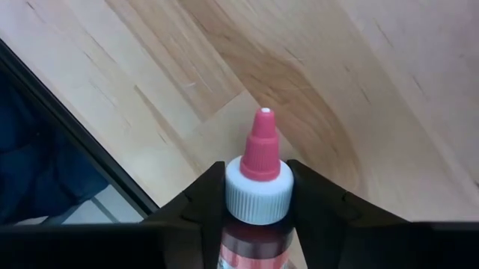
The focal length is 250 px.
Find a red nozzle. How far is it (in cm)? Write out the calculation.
Location: (260, 159)
Edges: (260, 109), (260, 180)
Apparent span = 180 - 109 = 71 px
True span ≈ 2.7 cm
Depth = focal length * true span / apparent span = 250 * 2.7 / 71 = 9.5 cm
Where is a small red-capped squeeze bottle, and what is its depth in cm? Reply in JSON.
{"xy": [258, 183], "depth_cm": 9.2}
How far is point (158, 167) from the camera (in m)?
0.14
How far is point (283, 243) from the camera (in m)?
0.10
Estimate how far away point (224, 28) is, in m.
0.10
